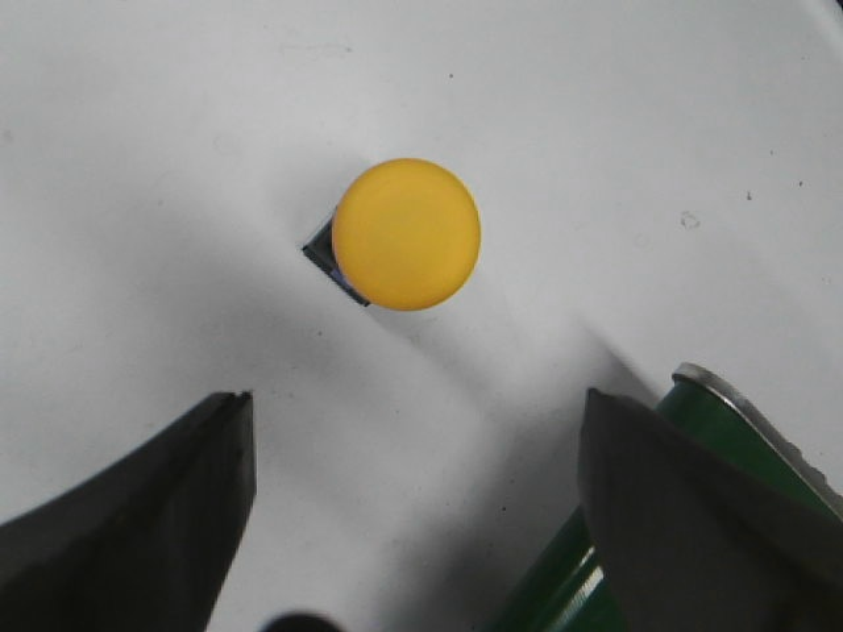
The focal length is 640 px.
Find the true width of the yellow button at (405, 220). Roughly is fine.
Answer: For the yellow button at (405, 220), the width is 4 cm.
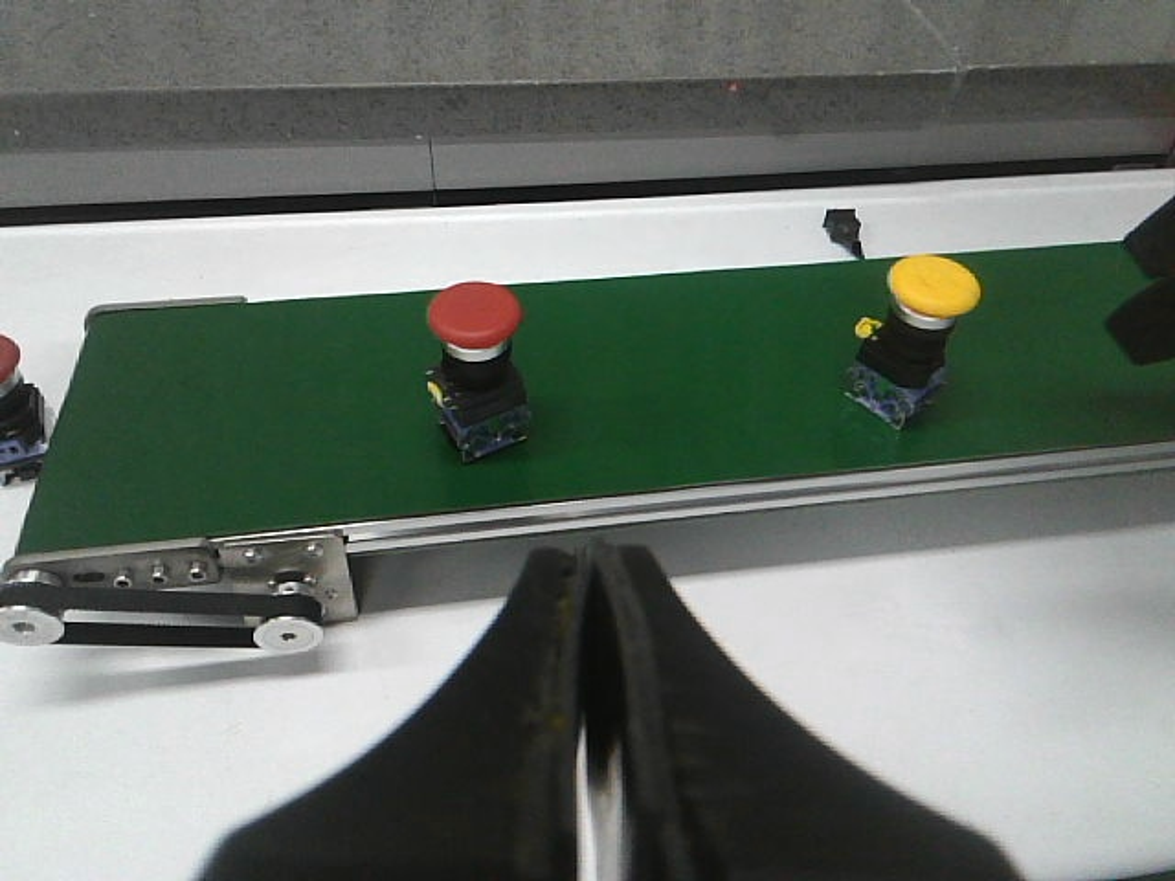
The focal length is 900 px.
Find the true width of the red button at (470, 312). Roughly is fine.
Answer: For the red button at (470, 312), the width is 4 cm.
